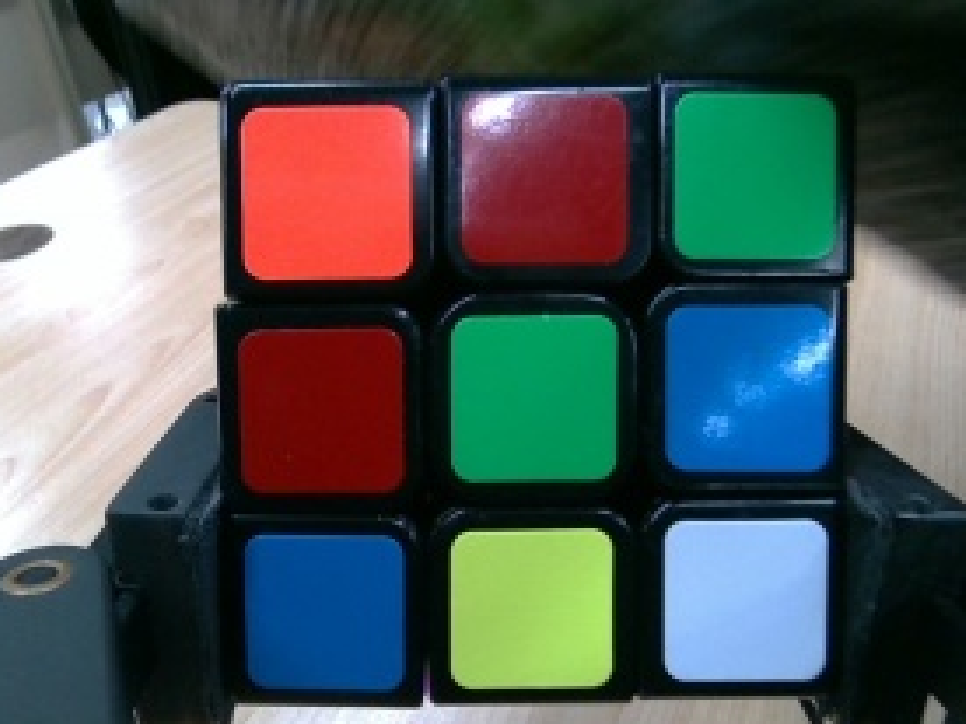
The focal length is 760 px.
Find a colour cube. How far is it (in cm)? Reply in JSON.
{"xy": [540, 257], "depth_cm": 7.5}
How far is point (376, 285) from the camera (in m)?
0.075
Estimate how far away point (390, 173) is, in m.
0.074
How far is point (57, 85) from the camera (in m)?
1.677
